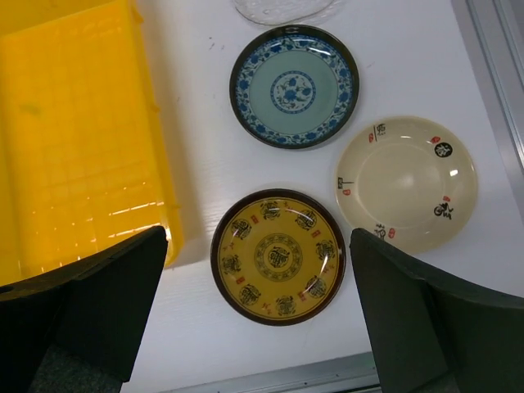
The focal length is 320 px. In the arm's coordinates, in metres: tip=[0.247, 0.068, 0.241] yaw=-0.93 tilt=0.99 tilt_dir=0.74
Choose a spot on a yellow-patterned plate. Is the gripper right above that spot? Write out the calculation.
Yellow-patterned plate: at (279, 250)
Going straight down, the gripper lands at: (293, 232)
Error right in the picture ≈ -0.016 m
Error up in the picture ≈ -0.020 m
Picture right, in the arm's axes = (cos(yaw), sin(yaw)) = (cos(-0.93), sin(-0.93)) = (0.598, -0.802)
Picture up, in the arm's axes = (-sin(yaw), cos(yaw)) = (0.802, 0.598)
Move = error right × picture right + error up × picture up = -0.016 × (0.598, -0.802) + (-0.020) × (0.802, 0.598) = (-0.026, 0.001) m
Target = tip + move = (0.247, 0.068) + (-0.026, 0.001) = (0.221, 0.069) m
Length of the move = √((-0.026)² + 0.001²) = 0.026 m
Lined up (within 0.02 m)? 0.026 ≥ 0.02, so no
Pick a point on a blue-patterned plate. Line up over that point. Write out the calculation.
Blue-patterned plate: at (293, 83)
Going straight down, the gripper lands at: (293, 232)
Error right in the picture ≈ 0.000 m
Error up in the picture ≈ 0.179 m
Picture right, in the arm's axes = (cos(yaw), sin(yaw)) = (cos(-0.93), sin(-0.93)) = (0.598, -0.802)
Picture up, in the arm's axes = (-sin(yaw), cos(yaw)) = (0.802, 0.598)
Move = error right × picture right + error up × picture up = 0.000 × (0.598, -0.802) + 0.179 × (0.802, 0.598) = (0.144, 0.107) m
Target = tip + move = (0.247, 0.068) + (0.144, 0.107) = (0.391, 0.175) m
Length of the move = √(0.144² + 0.107²) = 0.179 m
Already lined up (within 0.02 m)? 0.179 ≥ 0.02, so no
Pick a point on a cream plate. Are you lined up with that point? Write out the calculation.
Cream plate: at (406, 187)
Going straight down, the gripper lands at: (293, 232)
Error right in the picture ≈ 0.128 m
Error up in the picture ≈ 0.051 m
Picture right, in the arm's axes = (cos(yaw), sin(yaw)) = (cos(-0.93), sin(-0.93)) = (0.598, -0.802)
Picture up, in the arm's axes = (-sin(yaw), cos(yaw)) = (0.802, 0.598)
Move = error right × picture right + error up × picture up = 0.128 × (0.598, -0.802) + 0.051 × (0.802, 0.598) = (0.117, -0.072) m
Target = tip + move = (0.247, 0.068) + (0.117, -0.072) = (0.364, -0.004) m
Length of the move = √(0.117² + (-0.072)²) = 0.137 m
Lined up (within 0.02 m)? 0.137 ≥ 0.02, so no
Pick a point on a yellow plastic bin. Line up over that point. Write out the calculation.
Yellow plastic bin: at (86, 178)
Going straight down, the gripper lands at: (293, 232)
Error right in the picture ≈ -0.264 m
Error up in the picture ≈ 0.067 m
Picture right, in the arm's axes = (cos(yaw), sin(yaw)) = (cos(-0.93), sin(-0.93)) = (0.598, -0.802)
Picture up, in the arm's axes = (-sin(yaw), cos(yaw)) = (0.802, 0.598)
Move = error right × picture right + error up × picture up = -0.264 × (0.598, -0.802) + 0.067 × (0.802, 0.598) = (-0.104, 0.252) m
Target = tip + move = (0.247, 0.068) + (-0.104, 0.252) = (0.143, 0.320) m
Length of the move = √((-0.104)² + 0.252²) = 0.273 m
Already lined up (within 0.02 m)? 0.273 ≥ 0.02, so no
